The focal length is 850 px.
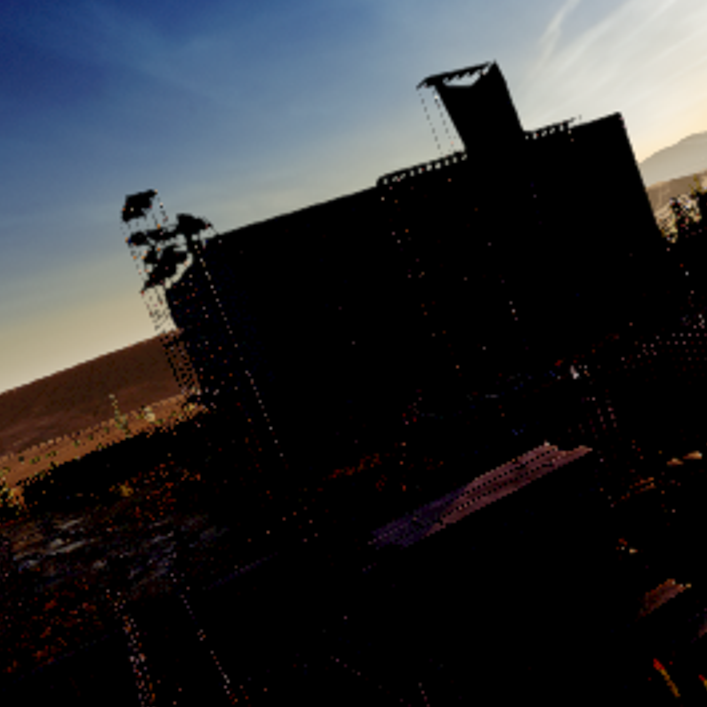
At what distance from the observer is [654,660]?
11419 mm

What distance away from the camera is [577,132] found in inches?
1852

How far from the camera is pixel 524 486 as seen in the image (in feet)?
48.1

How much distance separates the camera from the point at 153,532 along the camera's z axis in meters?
41.5
